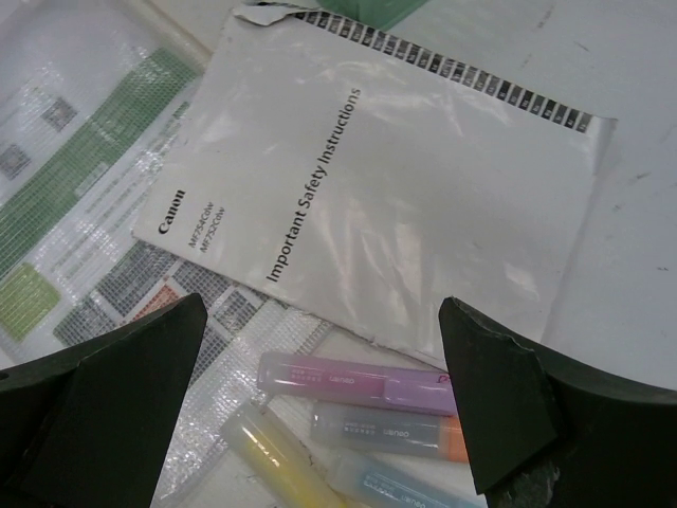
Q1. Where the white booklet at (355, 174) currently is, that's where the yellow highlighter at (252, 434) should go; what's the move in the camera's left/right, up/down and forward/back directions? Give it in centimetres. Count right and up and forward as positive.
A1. (6.1, 15.5, 1.6)

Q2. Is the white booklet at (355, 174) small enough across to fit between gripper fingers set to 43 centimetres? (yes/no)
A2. yes

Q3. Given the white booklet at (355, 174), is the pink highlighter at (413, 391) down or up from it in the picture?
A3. down

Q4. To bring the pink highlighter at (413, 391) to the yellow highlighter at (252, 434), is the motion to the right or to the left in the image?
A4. left

